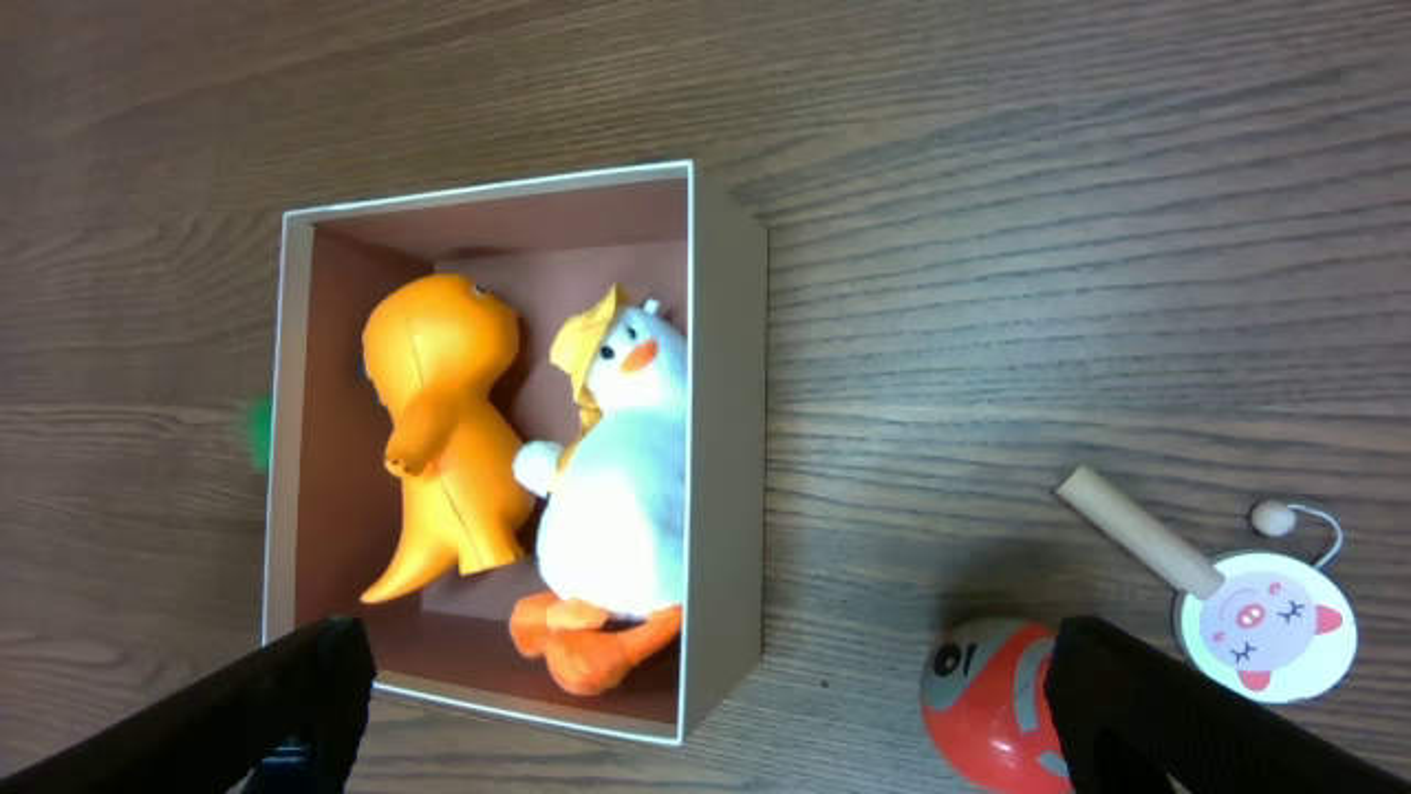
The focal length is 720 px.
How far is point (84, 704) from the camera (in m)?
0.478
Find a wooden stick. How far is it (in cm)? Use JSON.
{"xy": [1129, 526], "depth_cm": 25.0}
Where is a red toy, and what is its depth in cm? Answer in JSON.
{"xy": [986, 664], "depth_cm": 23.2}
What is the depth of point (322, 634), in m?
0.087
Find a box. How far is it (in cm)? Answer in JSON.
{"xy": [556, 234], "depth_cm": 32.7}
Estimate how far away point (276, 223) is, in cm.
43.7
